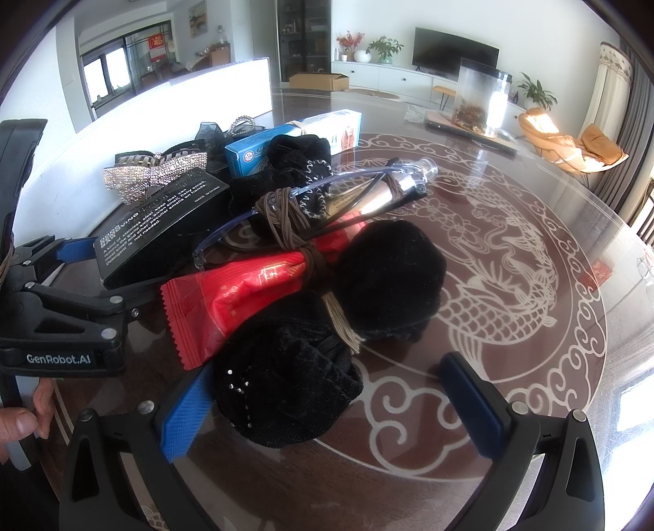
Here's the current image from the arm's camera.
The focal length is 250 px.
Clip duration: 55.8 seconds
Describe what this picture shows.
A gripper with black jaws and blue pads is held over a shiny patterned table with a pile of hair accessories, small boxes and a red packet, with a bright living room behind.

what depth is the black scrunchie at column 285, row 392 at
7.7 centimetres.

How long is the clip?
55.8 seconds

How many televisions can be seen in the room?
There is one television.

The red sachet at column 241, row 294 — depth?
10.0 centimetres.

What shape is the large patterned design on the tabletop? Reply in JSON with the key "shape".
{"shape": "round"}

